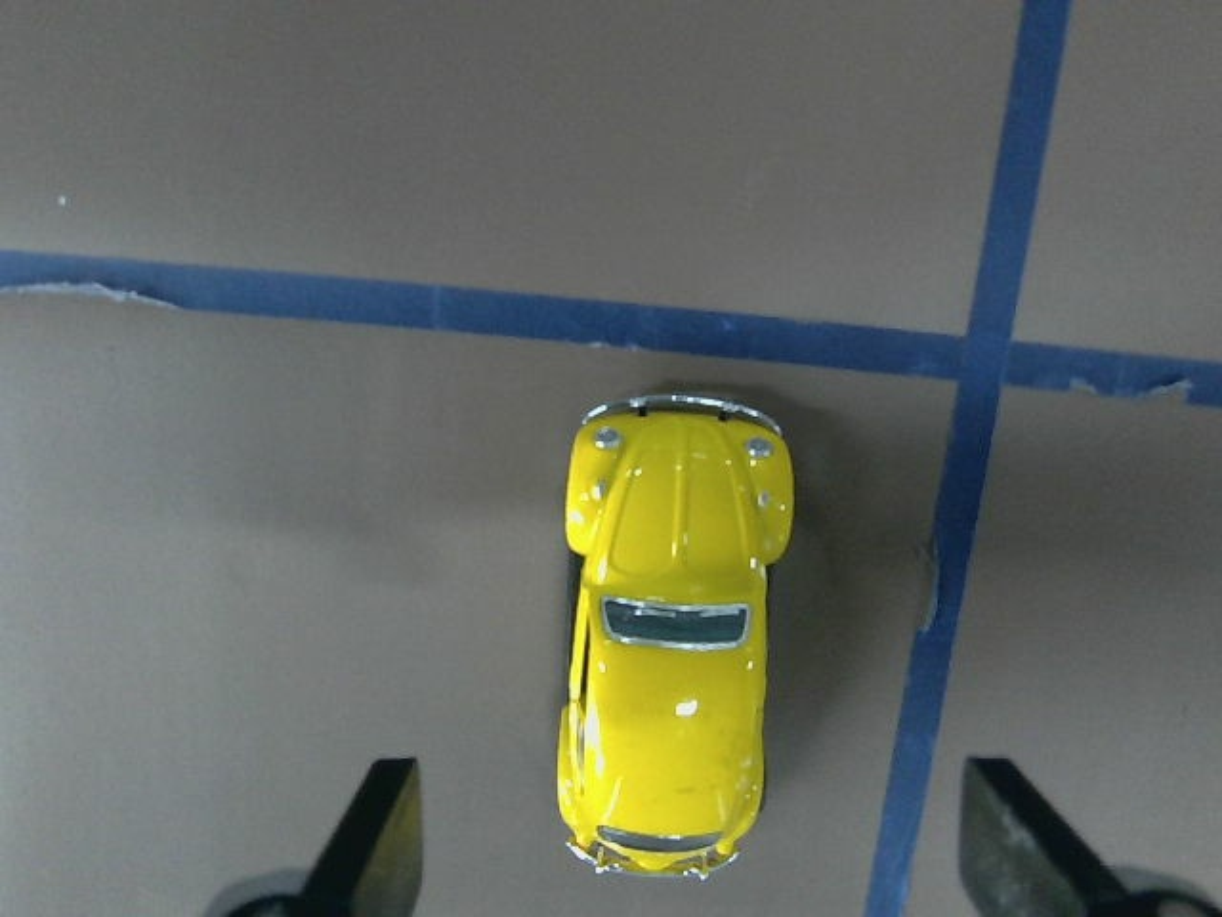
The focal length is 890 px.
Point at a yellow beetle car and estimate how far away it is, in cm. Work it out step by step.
Pixel: (680, 478)
Edges: (654, 874), (686, 396)
Apparent size = √((686 - 654)² + (874 - 396)²) = 479 px
True size ≈ 10.5 cm
Depth = focal length · true size / apparent size = 890 · 10.5 / 479 = 19.5 cm
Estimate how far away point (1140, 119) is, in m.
0.185
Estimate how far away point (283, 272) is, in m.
0.194
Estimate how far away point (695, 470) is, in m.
0.178
